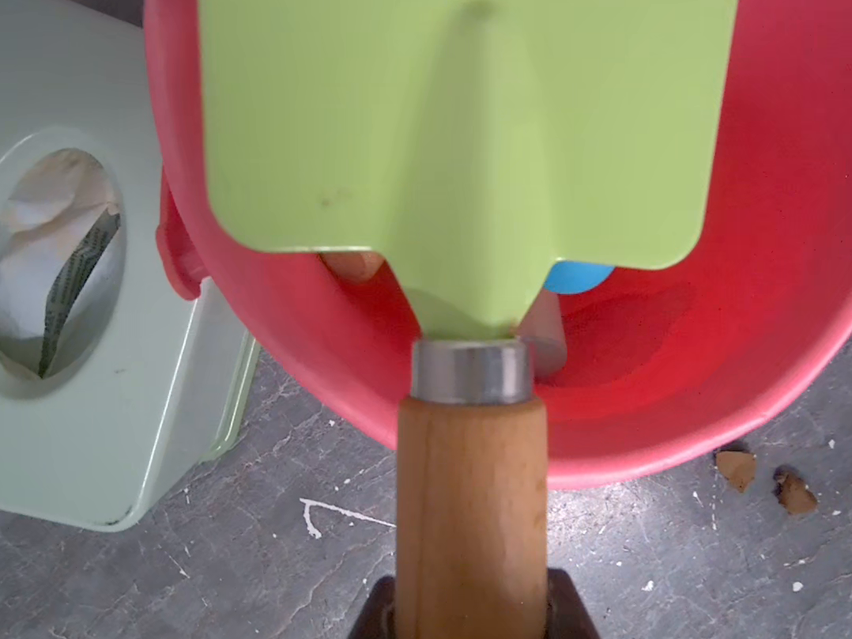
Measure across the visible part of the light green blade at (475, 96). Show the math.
Real span ≈ 6.9 cm
Opposite edges: (204, 96), (720, 96)
Apparent span = 720 - 204 = 516 px
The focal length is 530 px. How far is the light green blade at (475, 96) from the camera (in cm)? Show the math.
Distance = focal length · real span / apparent span = 530 · 6.9 / 516 = 7.1 cm
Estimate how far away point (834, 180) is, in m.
0.165
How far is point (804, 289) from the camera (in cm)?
16.0
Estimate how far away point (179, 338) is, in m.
0.197
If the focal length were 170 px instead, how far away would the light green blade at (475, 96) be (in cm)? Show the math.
Distance = focal length · real span / apparent span = 170 · 6.9 / 516 = 2.3 cm
